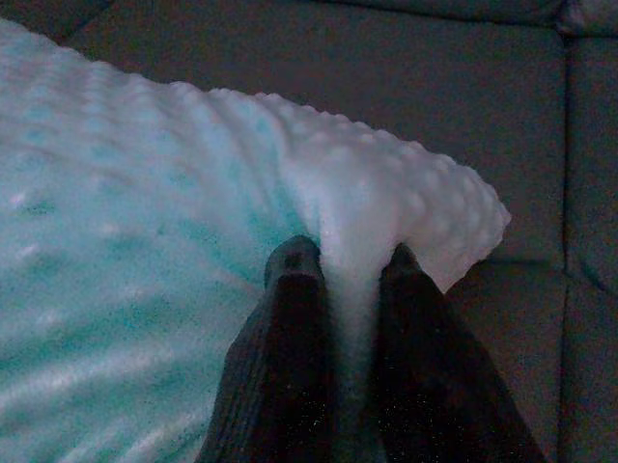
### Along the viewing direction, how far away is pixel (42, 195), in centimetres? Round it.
About 9 cm from the camera.

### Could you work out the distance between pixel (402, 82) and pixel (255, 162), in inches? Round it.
roughly 13 in

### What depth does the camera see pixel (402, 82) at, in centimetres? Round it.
Roughly 39 cm.

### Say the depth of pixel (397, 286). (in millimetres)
Its depth is about 71 mm.

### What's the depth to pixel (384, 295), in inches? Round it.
Pixel (384, 295) sits about 3 in away.

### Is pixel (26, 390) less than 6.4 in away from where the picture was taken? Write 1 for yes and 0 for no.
1

